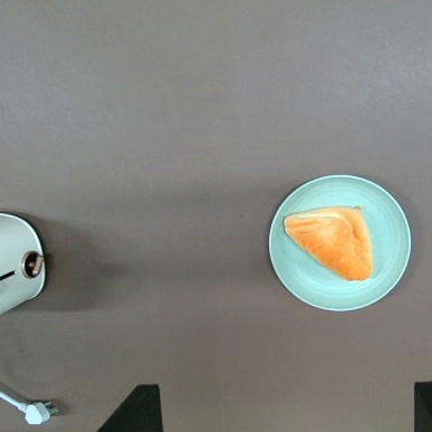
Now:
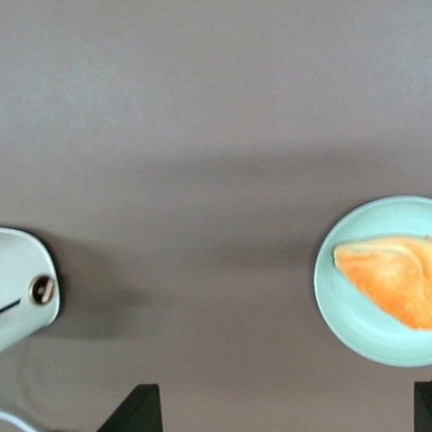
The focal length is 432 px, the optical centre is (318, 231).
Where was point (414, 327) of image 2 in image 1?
[349, 278]
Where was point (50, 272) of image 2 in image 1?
[38, 250]
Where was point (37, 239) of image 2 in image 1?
[26, 221]
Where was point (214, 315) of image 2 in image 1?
[185, 281]
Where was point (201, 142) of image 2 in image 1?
[174, 135]
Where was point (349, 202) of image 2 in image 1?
[295, 181]
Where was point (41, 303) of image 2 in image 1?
[32, 275]
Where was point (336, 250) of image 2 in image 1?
[286, 219]
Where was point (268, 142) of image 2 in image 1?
[229, 135]
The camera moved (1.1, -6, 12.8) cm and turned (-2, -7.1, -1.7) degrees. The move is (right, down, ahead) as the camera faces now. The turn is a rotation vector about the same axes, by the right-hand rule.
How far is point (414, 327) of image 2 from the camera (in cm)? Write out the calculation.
In image 1: (349, 278)
Lens distortion: small
Corrected for the turn = (349, 278) rotated by (2, 7.1, 1.7) degrees = (402, 265)
Disparity in y = 265 - 327 = -62 px
Pixels from centre = 265 - 231 = 34 px
Depth = (focal length · move down - pixels from centre · move ahead) / disparity = (432 · (-6) - 34 · 12.8) / (-62) = (-2592 - 435.2) / (-62) = -3027.2 / (-62) = 48.8 cm
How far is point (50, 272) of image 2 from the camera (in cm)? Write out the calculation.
In image 1: (38, 250)
Lens distortion: small
Corrected for the turn = (38, 250) rotated by (2, 7.1, 1.7) degrees = (109, 227)
Disparity in x = 109 - 50 = 59 px
Pixels from centre = 109 - 318 = -209 px
Depth = (focal length · move right - pixels from centre · move ahead) / disparity = (432 · 1.1 - (-209) · 12.8) / 59 = (475.2 - (-2675.2)) / 59 = 3150.4 / 59 = 53.4 cm
